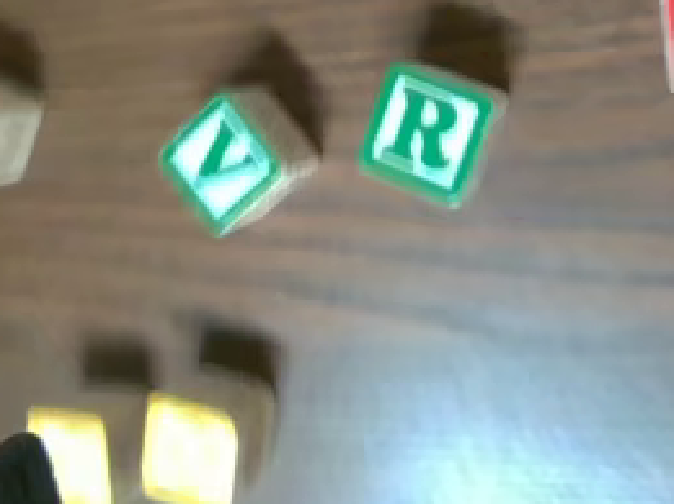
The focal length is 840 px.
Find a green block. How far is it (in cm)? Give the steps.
Position in the image: (435, 109)
Endpoints: (409, 190), (451, 76)
Span in pixels = √((451 - 409)² + (190 - 76)²) = 121 px
True span ≈ 3.1 cm
Distance from the camera = focal length × true span / span in pixels = 840 × 3.1 / 121 = 21.5 cm
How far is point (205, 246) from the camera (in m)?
0.28
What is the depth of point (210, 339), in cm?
28.0
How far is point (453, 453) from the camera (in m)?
0.26
